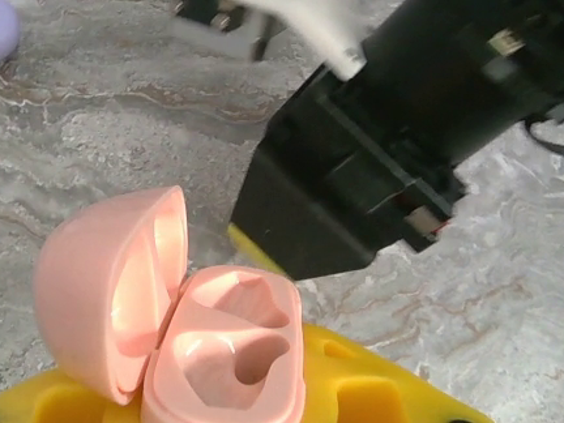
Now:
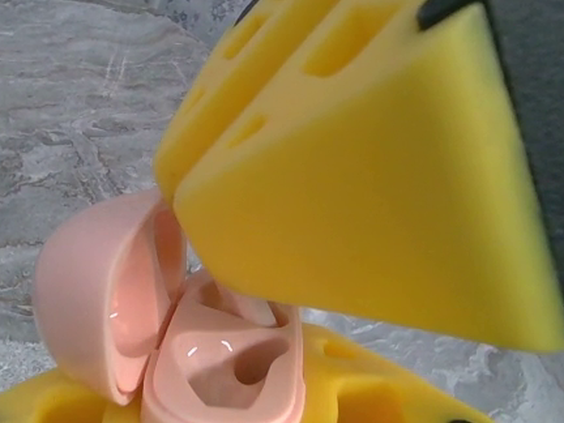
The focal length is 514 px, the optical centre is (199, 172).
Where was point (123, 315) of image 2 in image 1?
moved
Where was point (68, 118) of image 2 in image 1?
out of view
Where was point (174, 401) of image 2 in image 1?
moved
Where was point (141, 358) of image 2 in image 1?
moved
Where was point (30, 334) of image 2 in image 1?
[232, 136]
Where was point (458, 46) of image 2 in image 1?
out of view
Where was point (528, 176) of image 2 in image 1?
out of view
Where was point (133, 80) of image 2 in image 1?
out of view
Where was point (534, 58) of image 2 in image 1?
out of view
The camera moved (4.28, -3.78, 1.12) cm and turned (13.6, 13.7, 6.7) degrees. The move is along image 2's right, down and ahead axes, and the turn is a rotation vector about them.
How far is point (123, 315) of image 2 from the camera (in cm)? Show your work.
In image 1: it moved, so can't triangulate
Depth by eye: about 6.6 cm
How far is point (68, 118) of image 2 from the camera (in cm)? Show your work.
In image 1: out of view, so can't triangulate
Depth by eye: about 44.6 cm
